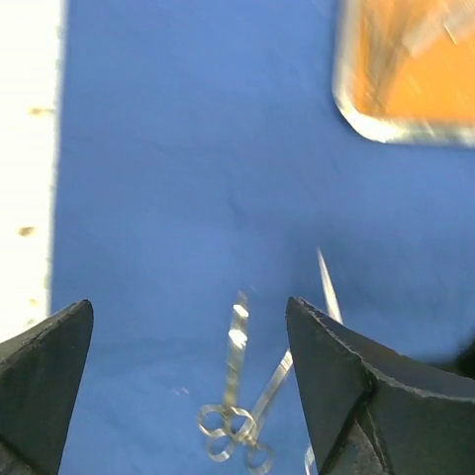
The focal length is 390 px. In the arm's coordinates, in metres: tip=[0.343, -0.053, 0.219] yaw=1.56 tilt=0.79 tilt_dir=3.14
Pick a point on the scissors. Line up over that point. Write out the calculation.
Scissors: pixel (247, 435)
Spot straight below the gripper: (200, 257)
Error right in the image: about 0.045 m
Error up in the image: about -0.169 m
Image right, in the arm's axes = (cos(yaw), sin(yaw)) = (cos(1.56), sin(1.56)) = (0.011, 1.000)
Image up, in the arm's axes = (-sin(yaw), cos(yaw)) = (-1.000, 0.011)
Move = error right * image right + error up * image up = 0.045 * (0.011, 1.000) + (-0.169) * (-1.000, 0.011) = (0.169, 0.043) m
Goal = tip + move = (0.343, -0.053) + (0.169, 0.043) = (0.512, -0.010) m
Distance to move = sqrt(0.169^2 + 0.043^2) = 0.174 m
Lined up to begin with (within 0.02 m)? 0.174 >= 0.02, so no
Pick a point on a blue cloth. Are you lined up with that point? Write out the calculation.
Blue cloth: pixel (212, 162)
Spot straight below the gripper: (200, 257)
Error right in the image: about 0.010 m
Error up in the image: about 0.084 m
Image right, in the arm's axes = (cos(yaw), sin(yaw)) = (cos(1.56), sin(1.56)) = (0.011, 1.000)
Image up, in the arm's axes = (-sin(yaw), cos(yaw)) = (-1.000, 0.011)
Move = error right * image right + error up * image up = 0.010 * (0.011, 1.000) + 0.084 * (-1.000, 0.011) = (-0.084, 0.011) m
Goal = tip + move = (0.343, -0.053) + (-0.084, 0.011) = (0.259, -0.042) m
Distance to move = sqrt((-0.084)^2 + 0.011^2) = 0.085 m
Lined up (within 0.02 m)? 0.085 >= 0.02, so no
